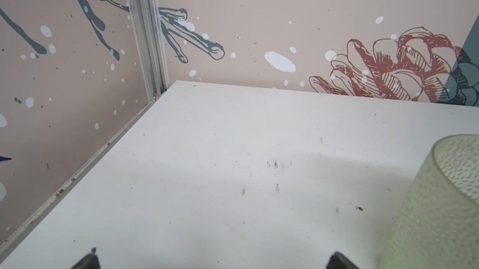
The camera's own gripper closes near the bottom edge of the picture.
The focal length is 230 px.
Query: Is the pale green tumbler at pixel (458,268) less than 0.06 m from the gripper's fingertips? Answer yes or no.
Result: no
